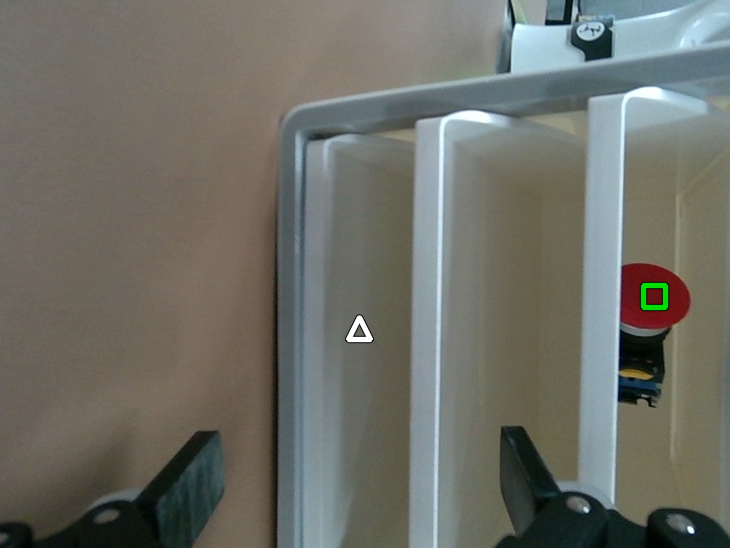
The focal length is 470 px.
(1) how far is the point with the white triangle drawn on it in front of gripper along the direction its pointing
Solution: roughly 0.096 meters
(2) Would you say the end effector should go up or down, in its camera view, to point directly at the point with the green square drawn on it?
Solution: up
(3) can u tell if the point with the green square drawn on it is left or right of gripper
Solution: right
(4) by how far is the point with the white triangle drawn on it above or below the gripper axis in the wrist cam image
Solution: 0.017 meters up
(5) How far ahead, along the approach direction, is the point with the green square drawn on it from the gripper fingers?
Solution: roughly 0.060 meters
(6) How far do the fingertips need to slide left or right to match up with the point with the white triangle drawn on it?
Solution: 0.008 meters left
